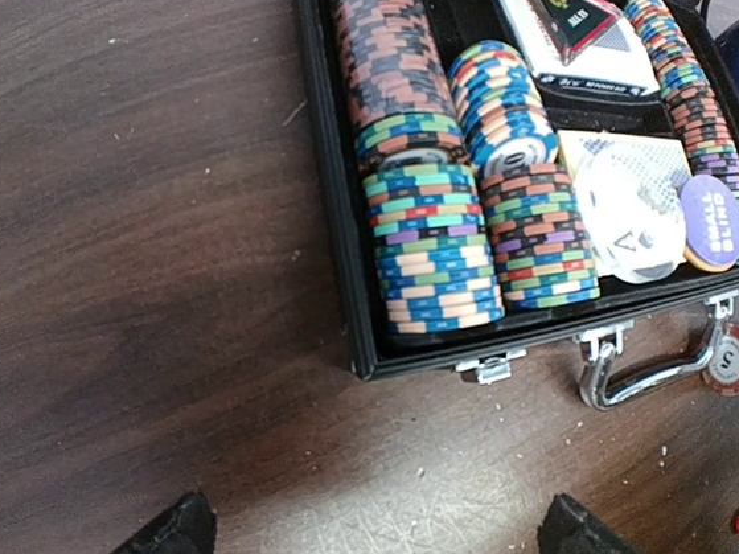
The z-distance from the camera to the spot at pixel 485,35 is 19.3 centimeters.
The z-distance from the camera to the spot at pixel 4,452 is 12.6 centimeters.
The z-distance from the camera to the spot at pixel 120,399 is 14.2 centimeters.
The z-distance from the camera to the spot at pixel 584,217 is 15.9 centimeters.
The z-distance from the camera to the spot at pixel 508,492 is 16.6 centimeters.
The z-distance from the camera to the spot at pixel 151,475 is 13.9 centimeters.
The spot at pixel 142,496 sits 13.7 centimeters from the camera.
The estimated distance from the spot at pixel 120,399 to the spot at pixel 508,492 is 15.9 centimeters.
